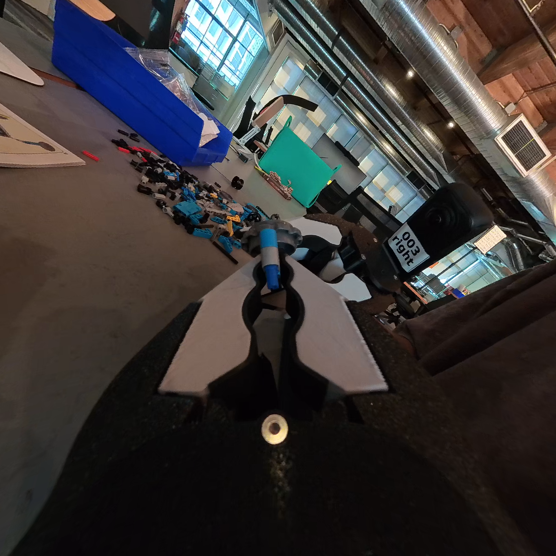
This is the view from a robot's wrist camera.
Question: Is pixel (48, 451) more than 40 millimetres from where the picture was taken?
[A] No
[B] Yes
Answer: B

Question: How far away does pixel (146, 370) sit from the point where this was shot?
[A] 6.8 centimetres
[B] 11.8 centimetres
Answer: A

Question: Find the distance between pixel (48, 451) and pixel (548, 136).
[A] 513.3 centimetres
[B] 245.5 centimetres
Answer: A

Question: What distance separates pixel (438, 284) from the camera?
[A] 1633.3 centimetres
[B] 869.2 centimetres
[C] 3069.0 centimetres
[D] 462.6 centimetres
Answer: D

